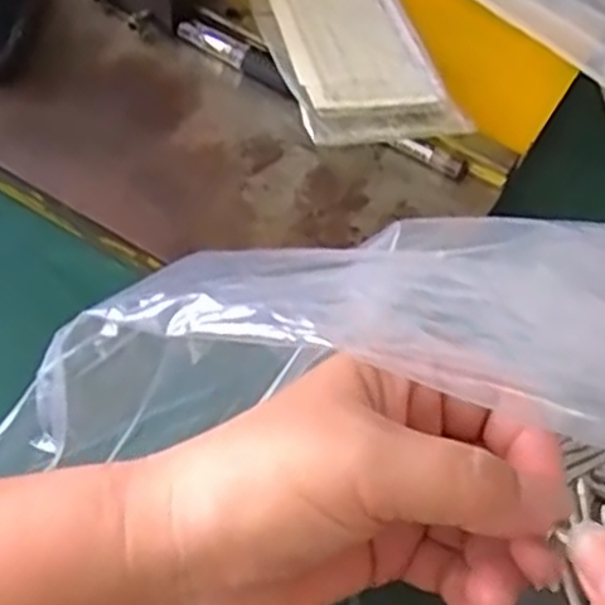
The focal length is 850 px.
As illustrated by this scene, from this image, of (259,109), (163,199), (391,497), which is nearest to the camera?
(391,497)

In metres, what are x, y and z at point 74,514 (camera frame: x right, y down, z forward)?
(-0.061, 0.057, 0.228)

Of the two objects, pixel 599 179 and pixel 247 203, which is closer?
pixel 247 203

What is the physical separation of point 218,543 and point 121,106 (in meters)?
0.23

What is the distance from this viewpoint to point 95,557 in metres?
0.23

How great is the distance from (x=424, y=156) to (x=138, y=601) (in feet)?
0.75

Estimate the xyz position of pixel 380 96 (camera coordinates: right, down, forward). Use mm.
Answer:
(34, -90, 374)

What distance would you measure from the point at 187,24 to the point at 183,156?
2.87 inches

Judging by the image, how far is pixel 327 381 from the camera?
0.25 meters

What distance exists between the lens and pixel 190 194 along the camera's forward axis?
36.0 centimetres

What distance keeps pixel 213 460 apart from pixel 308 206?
0.16m

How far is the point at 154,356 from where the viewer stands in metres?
0.29

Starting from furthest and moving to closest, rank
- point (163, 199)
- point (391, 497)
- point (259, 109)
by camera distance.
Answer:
point (259, 109) > point (163, 199) > point (391, 497)

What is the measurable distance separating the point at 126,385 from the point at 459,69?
23.6 centimetres

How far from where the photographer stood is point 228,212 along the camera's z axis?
1.174ft

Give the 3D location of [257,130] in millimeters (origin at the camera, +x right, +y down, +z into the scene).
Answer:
(-20, -77, 385)

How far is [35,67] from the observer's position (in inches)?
15.55

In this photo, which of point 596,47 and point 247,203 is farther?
point 596,47

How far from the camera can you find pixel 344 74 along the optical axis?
0.38 m

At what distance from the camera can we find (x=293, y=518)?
0.22m

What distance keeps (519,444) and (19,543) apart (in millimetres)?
143

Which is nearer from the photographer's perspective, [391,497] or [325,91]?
[391,497]

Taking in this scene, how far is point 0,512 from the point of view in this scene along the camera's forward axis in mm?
231
